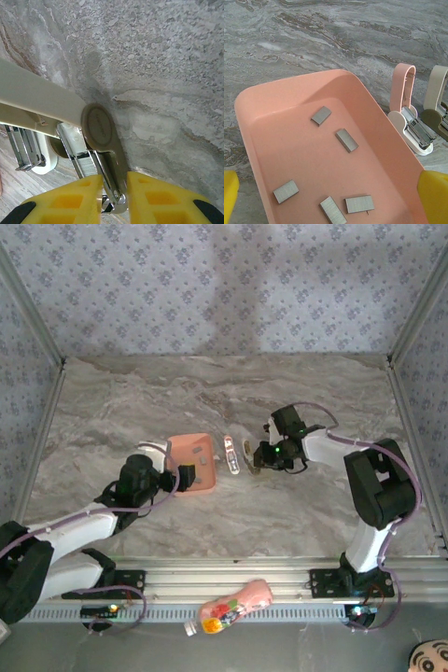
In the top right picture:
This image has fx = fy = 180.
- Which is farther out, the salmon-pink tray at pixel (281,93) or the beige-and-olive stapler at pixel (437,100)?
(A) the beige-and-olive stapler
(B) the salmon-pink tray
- (A) the beige-and-olive stapler
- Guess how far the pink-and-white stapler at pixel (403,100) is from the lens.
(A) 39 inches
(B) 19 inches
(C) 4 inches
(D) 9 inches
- (D) 9 inches
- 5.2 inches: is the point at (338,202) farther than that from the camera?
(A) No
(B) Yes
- (B) Yes
